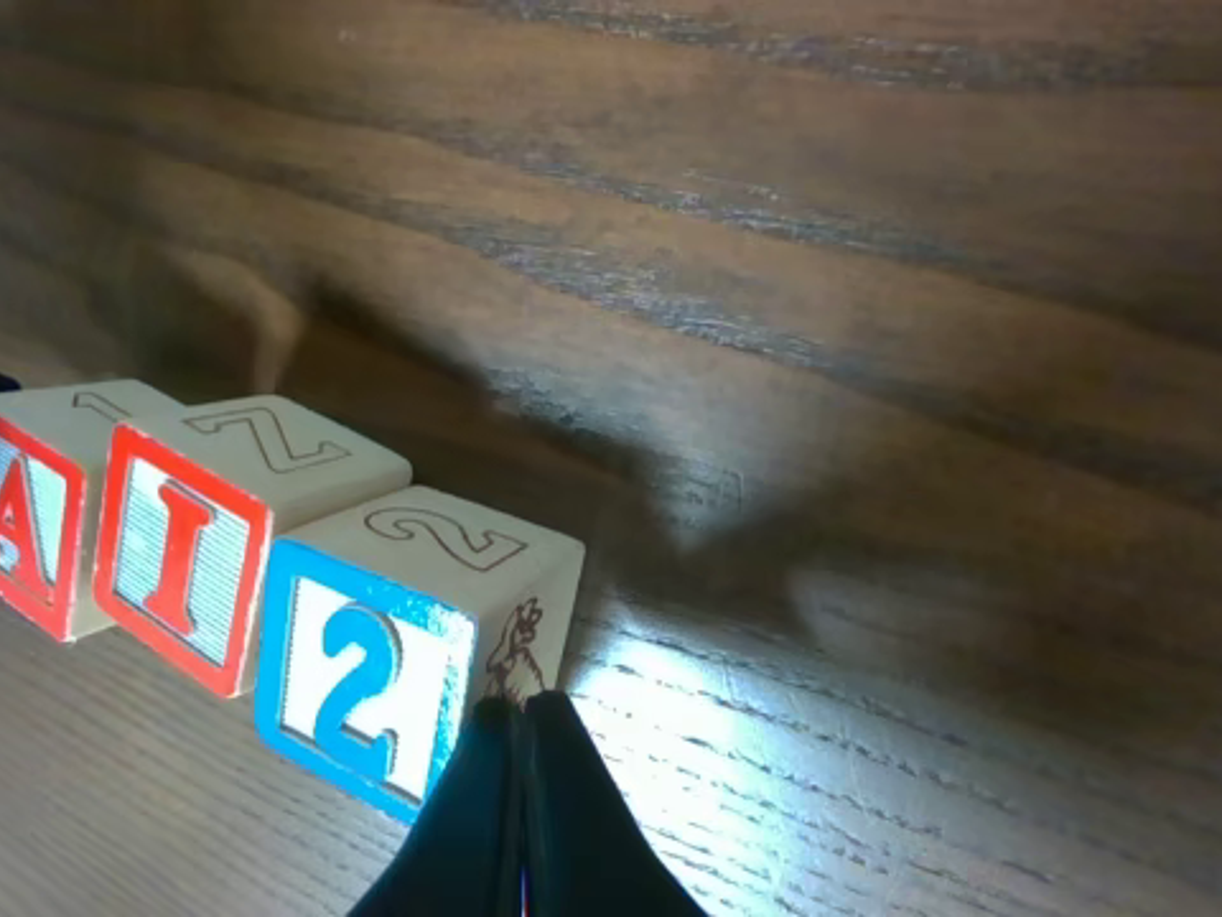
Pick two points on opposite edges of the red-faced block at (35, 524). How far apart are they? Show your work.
Actual size: about 3.6 cm
Endpoints: (10, 604), (79, 385)
Size in pixels = sqrt((79 - 10)^2 + (604 - 385)^2) = 230 px
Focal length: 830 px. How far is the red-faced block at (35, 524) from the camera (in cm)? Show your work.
Distance = focal length * actual size / size in pixels = 830 * 3.6 / 230 = 13.0 cm
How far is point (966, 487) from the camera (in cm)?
9.0
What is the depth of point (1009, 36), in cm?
8.2
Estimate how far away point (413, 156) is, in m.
0.116
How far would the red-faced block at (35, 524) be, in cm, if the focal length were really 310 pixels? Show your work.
Distance = focal length * actual size / size in pixels = 310 * 3.6 / 230 = 4.9 cm
